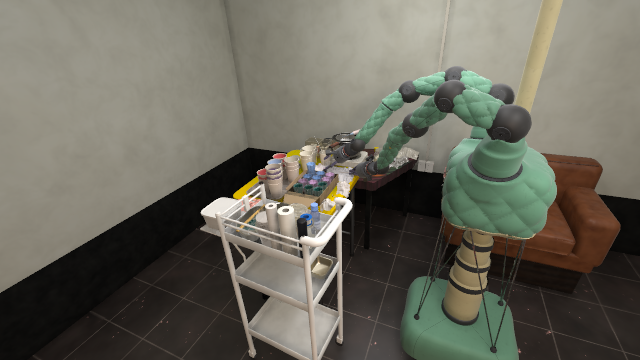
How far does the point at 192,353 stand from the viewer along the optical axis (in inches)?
61.43

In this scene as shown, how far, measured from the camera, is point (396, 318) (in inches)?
66.62

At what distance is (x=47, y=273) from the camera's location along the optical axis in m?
1.594

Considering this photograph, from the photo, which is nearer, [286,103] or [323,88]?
[323,88]

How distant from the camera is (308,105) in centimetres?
256.7

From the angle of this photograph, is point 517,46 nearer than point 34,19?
No

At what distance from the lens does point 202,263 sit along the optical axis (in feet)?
7.114

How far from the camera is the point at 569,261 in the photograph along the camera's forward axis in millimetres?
1668

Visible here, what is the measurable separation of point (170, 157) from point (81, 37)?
2.917ft

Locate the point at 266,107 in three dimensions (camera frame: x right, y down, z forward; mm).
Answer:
(-510, -691, 2755)

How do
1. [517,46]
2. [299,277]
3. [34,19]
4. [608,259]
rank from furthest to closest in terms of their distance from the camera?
1. [608,259]
2. [517,46]
3. [34,19]
4. [299,277]

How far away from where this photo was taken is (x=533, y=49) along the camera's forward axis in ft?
2.959

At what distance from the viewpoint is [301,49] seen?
7.766ft

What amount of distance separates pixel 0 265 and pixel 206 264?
1.054 meters

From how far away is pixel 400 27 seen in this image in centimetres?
201.3

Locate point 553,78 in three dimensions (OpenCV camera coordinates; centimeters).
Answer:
(145.6, -63.3, 180.1)

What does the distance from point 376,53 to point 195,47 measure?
1.404 m

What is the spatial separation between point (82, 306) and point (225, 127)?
167.6cm

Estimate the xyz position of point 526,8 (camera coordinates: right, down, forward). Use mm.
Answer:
(1221, -1014, 1709)

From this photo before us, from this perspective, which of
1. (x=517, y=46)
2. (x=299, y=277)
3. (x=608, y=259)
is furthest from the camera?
(x=608, y=259)

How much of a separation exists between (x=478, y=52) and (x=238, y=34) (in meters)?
1.919

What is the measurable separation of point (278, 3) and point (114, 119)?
4.828 feet

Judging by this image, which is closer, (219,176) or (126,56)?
(126,56)
